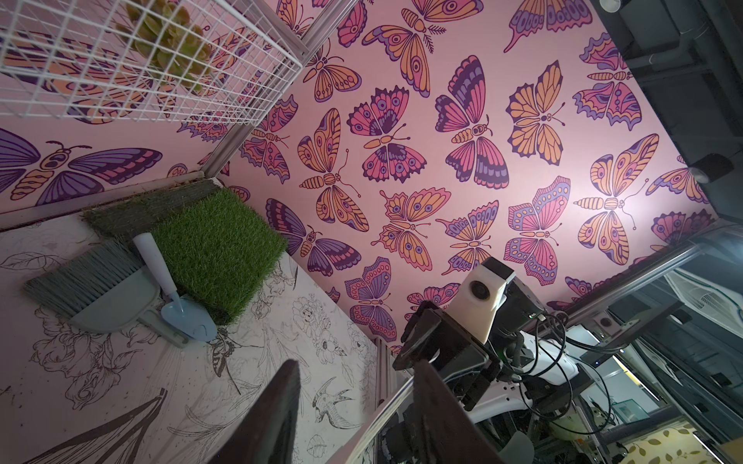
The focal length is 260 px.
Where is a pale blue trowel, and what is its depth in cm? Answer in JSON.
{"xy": [182, 313], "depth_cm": 43.2}
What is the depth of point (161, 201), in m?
0.53
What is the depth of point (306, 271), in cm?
85.6
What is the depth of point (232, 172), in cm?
77.7
